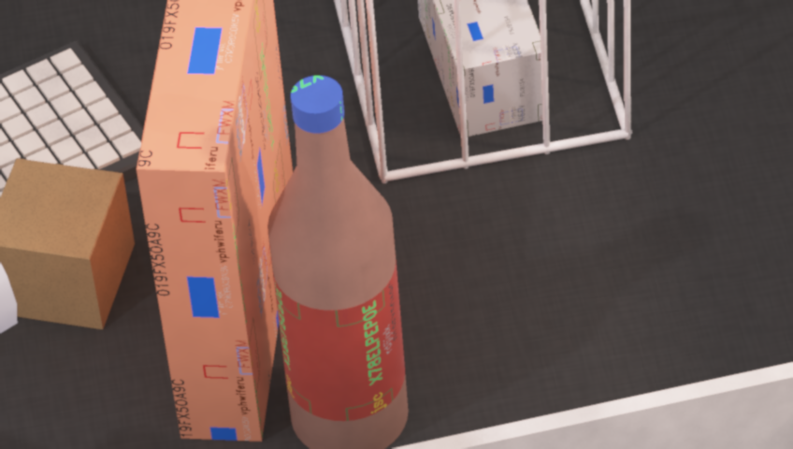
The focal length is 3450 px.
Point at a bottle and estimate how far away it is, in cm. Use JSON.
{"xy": [336, 286], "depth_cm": 207.4}
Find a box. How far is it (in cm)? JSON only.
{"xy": [216, 208], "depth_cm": 204.5}
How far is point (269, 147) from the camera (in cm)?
220.9
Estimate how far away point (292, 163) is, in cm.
237.4
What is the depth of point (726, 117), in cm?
238.0
